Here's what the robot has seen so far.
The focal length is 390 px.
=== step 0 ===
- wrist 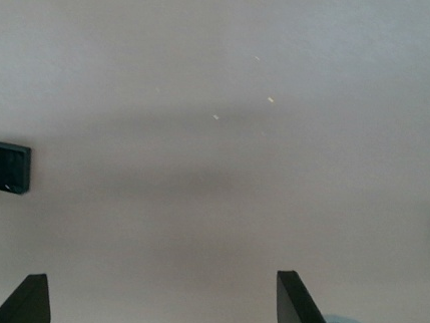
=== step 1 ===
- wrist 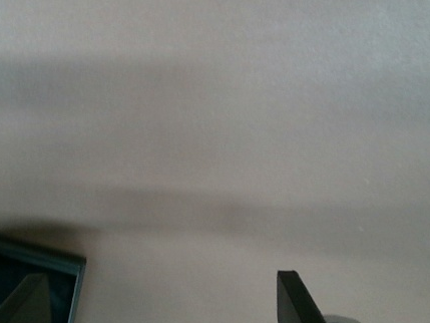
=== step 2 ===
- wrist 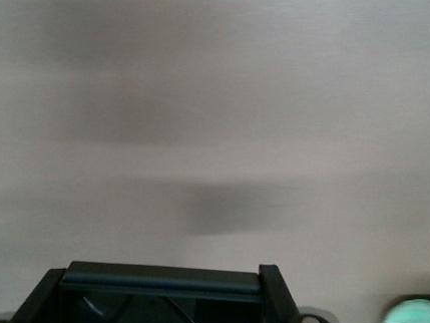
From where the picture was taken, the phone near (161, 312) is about 14 centimetres away.
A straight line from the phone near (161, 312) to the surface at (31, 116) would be 11 centimetres long.
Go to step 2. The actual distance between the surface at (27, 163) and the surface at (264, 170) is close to 12 centimetres.
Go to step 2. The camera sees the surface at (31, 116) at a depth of 18 centimetres.
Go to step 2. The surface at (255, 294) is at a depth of 14 centimetres.
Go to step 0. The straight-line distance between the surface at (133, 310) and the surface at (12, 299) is 59 centimetres.
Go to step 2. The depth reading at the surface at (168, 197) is 20 centimetres.
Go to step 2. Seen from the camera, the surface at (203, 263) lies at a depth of 22 centimetres.
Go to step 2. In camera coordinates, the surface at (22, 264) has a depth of 22 centimetres.
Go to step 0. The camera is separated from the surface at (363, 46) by 51 centimetres.
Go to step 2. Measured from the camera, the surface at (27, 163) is 19 centimetres away.
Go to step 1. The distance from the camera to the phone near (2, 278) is 25 centimetres.
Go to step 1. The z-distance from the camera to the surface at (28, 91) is 24 centimetres.
